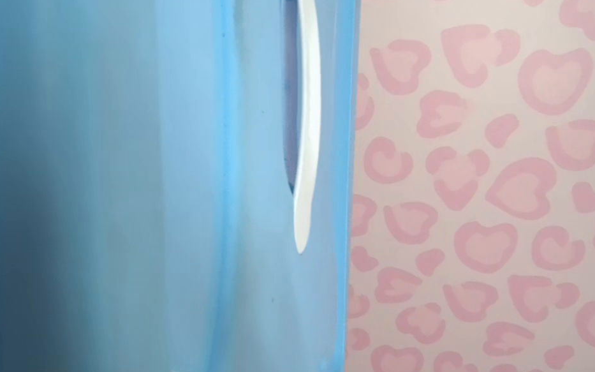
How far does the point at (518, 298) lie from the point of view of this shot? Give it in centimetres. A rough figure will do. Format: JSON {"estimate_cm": 57}
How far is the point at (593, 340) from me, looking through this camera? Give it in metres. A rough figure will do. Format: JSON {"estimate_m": 0.58}
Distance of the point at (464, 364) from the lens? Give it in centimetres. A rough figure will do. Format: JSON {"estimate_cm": 62}
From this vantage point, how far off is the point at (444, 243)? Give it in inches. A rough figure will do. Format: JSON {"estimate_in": 22}
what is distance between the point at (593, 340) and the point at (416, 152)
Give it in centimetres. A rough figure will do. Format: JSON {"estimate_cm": 32}
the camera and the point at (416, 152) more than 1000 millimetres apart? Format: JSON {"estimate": false}
